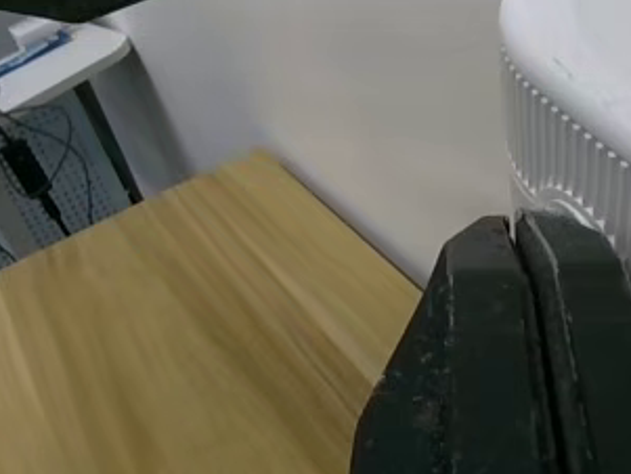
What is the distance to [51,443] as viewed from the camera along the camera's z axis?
46.1cm

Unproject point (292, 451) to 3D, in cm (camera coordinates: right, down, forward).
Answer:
(-0.9, 10.0, 40.5)

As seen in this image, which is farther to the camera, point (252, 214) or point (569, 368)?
point (252, 214)

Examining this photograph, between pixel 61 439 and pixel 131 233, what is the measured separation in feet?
0.591

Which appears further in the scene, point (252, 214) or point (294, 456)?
point (252, 214)

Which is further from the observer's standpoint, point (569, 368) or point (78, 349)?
point (78, 349)

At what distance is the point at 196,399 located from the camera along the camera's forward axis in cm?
45.3

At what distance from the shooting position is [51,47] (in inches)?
38.42

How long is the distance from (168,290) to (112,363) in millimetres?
61

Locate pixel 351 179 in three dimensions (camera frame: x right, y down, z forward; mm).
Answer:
(23, -36, 508)

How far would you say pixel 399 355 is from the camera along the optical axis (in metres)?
0.073

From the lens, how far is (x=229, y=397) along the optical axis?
1.464ft

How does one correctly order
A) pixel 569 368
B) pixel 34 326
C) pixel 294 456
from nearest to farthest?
pixel 569 368, pixel 294 456, pixel 34 326

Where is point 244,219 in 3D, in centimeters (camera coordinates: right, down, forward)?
(-4.7, -1.3, 57.7)

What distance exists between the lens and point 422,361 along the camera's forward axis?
0.070 m

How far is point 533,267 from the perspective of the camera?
8.1 centimetres

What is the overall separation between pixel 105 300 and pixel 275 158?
0.545ft

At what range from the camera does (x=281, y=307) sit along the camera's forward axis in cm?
49.0

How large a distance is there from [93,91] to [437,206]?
2.264ft

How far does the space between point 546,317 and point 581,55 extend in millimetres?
29

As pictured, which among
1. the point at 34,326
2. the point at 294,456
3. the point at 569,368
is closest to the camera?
the point at 569,368

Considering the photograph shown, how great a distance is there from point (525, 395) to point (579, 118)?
31 mm

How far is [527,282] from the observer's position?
0.078 meters
